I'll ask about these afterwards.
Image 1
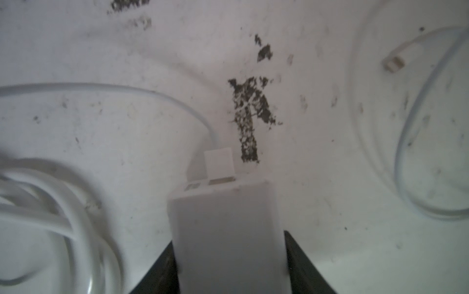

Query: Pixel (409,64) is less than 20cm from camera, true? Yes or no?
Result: Yes
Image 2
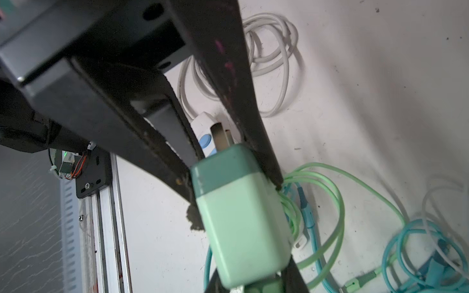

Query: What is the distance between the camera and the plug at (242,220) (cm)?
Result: Approximately 7.8cm
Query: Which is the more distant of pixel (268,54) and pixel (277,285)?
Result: Pixel (268,54)
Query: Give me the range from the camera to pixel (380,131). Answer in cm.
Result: Approximately 22.4cm
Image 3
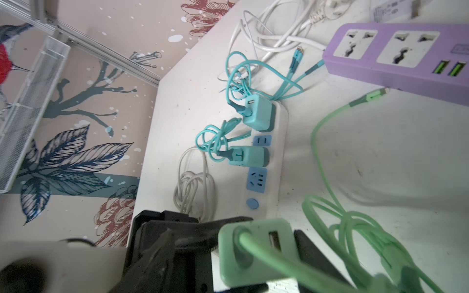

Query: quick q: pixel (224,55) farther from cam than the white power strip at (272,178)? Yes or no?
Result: Yes
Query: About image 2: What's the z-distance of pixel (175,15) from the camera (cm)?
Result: Approximately 6.2cm
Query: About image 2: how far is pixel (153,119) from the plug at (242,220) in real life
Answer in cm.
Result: Approximately 7.0cm
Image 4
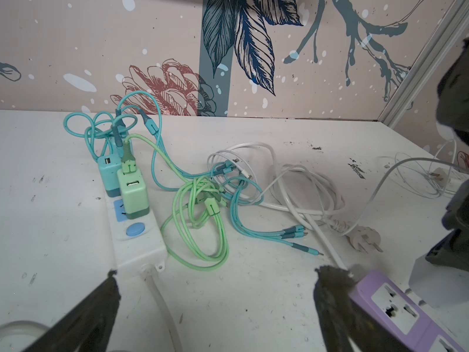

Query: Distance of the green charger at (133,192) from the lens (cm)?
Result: Approximately 20.3cm
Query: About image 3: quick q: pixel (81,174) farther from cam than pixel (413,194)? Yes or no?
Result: Yes
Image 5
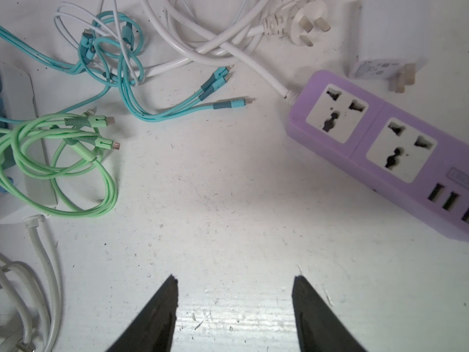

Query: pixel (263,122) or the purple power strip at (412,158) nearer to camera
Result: The purple power strip at (412,158)
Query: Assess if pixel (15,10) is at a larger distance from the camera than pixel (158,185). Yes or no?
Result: Yes
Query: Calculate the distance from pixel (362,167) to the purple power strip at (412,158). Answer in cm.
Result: Approximately 3.2cm
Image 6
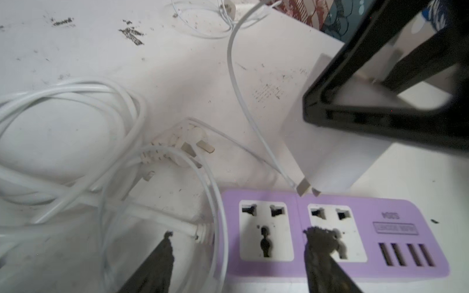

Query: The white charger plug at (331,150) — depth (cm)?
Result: Approximately 9.0cm
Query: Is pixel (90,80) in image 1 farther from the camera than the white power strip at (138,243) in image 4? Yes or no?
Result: No
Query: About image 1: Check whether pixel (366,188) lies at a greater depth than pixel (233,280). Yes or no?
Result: Yes
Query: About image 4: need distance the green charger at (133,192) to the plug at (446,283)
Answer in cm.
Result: Approximately 29.9cm
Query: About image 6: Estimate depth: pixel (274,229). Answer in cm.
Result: Approximately 13.3cm
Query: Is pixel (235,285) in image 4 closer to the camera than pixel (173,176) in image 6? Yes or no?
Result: No
